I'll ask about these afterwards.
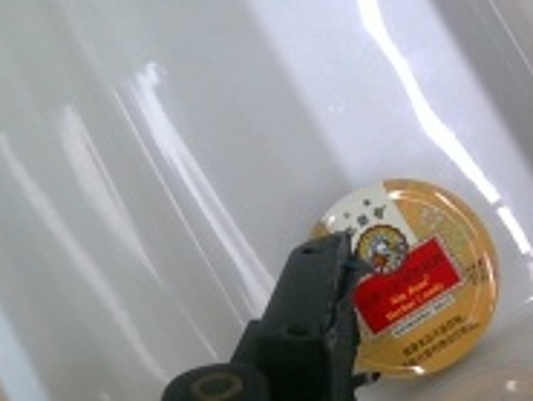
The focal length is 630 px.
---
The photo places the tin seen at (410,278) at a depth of 207 mm.
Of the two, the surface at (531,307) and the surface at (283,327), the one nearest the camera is the surface at (283,327).
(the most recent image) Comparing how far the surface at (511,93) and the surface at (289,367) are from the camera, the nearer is the surface at (289,367).
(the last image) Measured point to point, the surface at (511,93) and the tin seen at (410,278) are 91 mm apart.
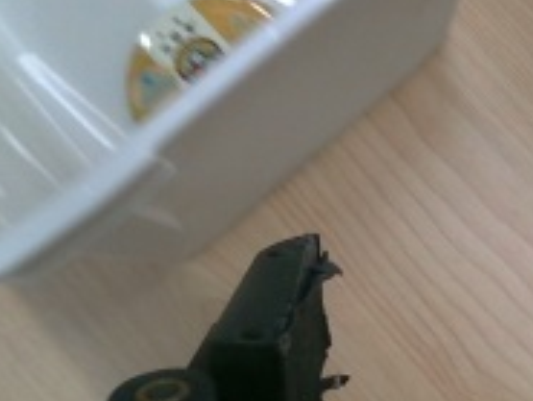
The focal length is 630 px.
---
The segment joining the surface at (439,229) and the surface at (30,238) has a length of 159 mm.
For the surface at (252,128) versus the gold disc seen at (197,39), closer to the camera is the surface at (252,128).
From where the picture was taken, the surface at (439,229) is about 247 mm away.
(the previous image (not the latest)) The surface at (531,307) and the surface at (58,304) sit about 166 mm from each other.
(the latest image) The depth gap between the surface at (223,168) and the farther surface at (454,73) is 58 mm.
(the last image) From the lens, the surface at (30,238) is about 139 mm away.
